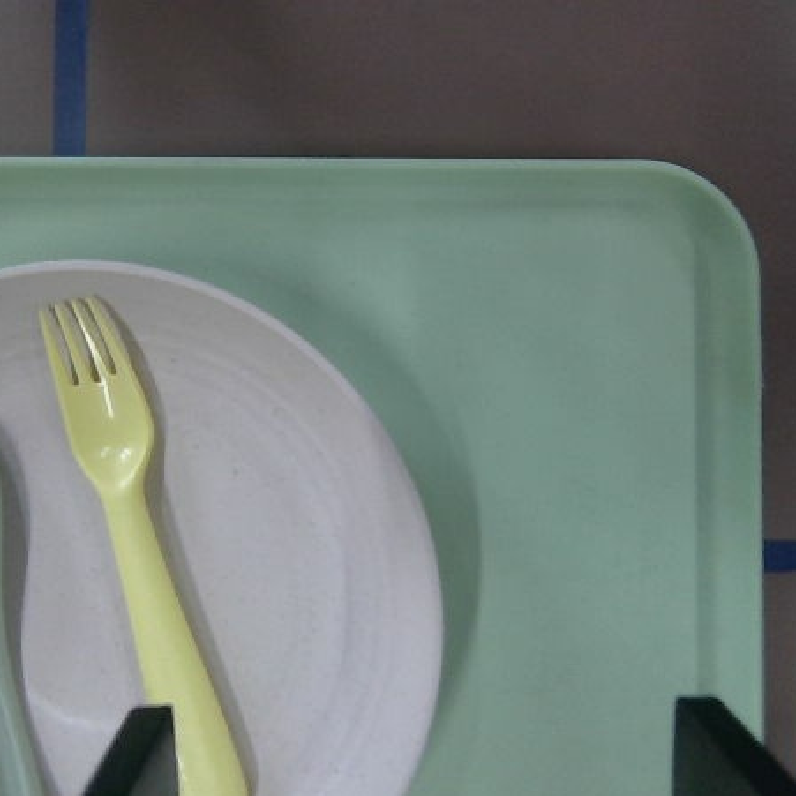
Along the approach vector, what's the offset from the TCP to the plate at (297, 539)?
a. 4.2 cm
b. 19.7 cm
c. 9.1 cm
c
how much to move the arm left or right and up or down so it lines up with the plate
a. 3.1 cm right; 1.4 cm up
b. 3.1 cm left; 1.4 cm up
b
